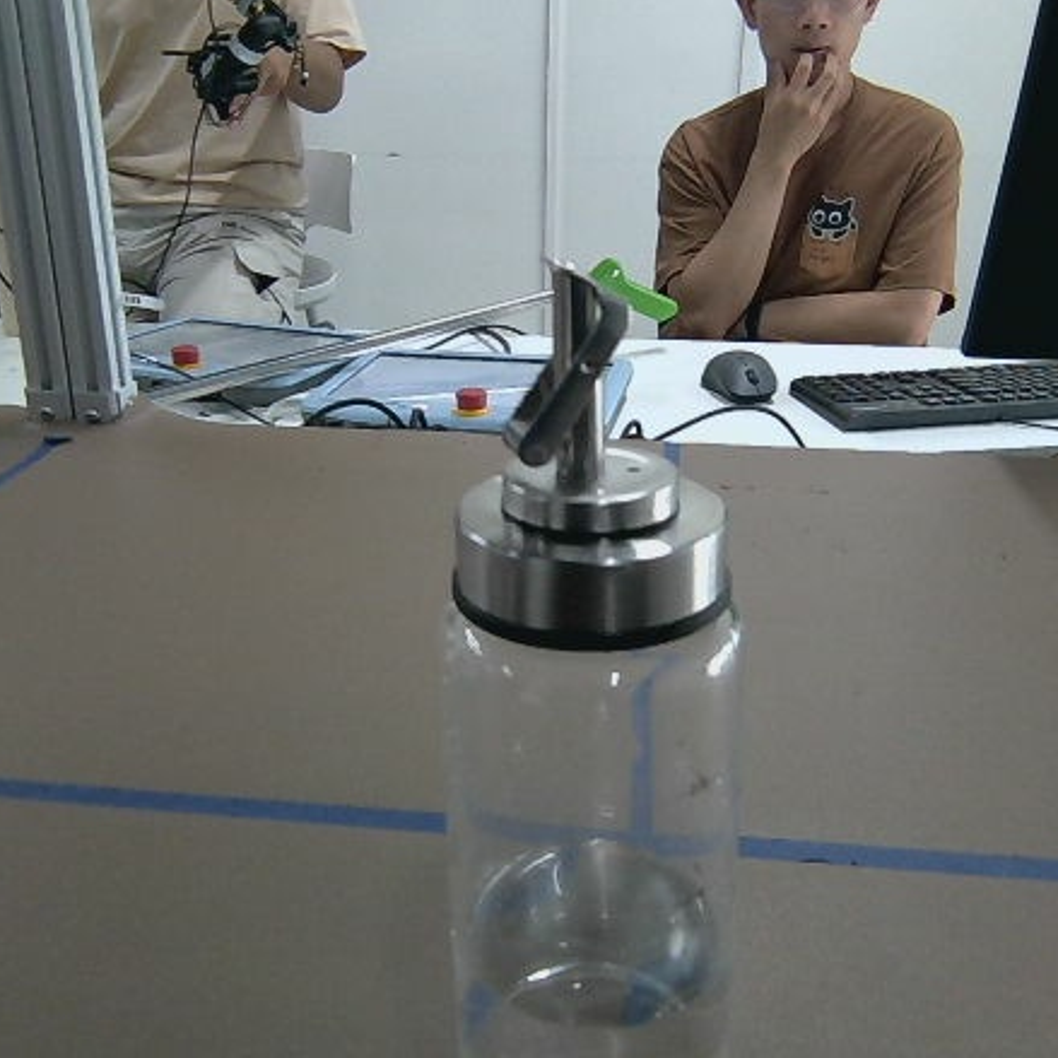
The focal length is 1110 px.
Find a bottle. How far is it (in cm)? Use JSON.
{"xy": [591, 630], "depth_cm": 18.9}
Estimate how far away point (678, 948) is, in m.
0.21
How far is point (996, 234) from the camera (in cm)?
77.4
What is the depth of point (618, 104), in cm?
248.9
